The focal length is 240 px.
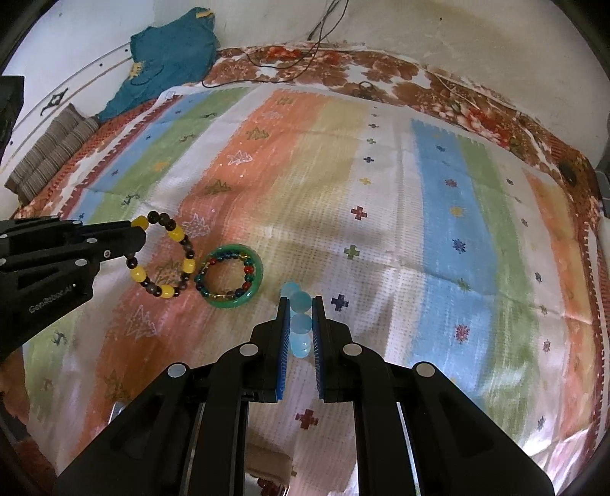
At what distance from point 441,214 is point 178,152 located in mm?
430

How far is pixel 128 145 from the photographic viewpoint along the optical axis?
386 millimetres

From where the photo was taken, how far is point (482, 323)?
20.1cm

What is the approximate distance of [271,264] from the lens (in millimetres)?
242

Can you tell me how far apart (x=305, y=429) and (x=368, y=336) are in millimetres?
104

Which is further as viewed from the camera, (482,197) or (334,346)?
(482,197)

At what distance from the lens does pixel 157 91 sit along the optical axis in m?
0.512

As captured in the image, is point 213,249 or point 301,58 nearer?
point 213,249

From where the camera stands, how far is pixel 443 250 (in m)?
0.250

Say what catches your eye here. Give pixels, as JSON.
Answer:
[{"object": "pale blue bead bracelet", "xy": [299, 322]}, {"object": "green bangle", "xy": [232, 276]}]

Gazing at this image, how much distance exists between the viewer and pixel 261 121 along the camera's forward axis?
383 mm

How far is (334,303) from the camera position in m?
0.219

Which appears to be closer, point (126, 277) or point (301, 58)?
point (126, 277)

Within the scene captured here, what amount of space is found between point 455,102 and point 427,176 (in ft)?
1.360

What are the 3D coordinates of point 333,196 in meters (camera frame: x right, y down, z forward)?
(0.036, -0.067, 0.287)

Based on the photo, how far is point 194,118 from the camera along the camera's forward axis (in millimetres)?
408

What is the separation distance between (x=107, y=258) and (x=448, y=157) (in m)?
0.495

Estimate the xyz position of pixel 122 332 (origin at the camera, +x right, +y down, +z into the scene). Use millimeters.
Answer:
(-196, 90, 185)
